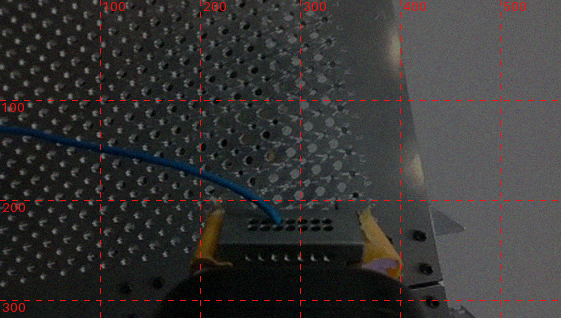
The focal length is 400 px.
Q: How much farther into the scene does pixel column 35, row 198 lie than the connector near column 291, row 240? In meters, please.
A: Just about 0.272 m.
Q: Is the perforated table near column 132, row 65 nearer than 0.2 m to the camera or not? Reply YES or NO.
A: NO
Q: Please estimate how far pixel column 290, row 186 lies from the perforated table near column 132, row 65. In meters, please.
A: That's roughly 0.182 m.
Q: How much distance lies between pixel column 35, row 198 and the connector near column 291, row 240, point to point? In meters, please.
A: They're about 0.359 m apart.
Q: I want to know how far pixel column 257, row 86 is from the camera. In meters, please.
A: Pixel column 257, row 86 sits about 0.362 m away.
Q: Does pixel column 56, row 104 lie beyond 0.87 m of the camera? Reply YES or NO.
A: NO
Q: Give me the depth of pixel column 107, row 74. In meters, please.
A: About 0.369 m from the camera.
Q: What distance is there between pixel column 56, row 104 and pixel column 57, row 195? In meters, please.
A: I'd say 0.085 m.
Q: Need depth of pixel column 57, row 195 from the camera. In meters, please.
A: Estimated at 0.375 m.
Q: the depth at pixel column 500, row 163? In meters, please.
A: 0.370 m.
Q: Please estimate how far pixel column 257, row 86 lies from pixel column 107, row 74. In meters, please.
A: About 0.139 m apart.
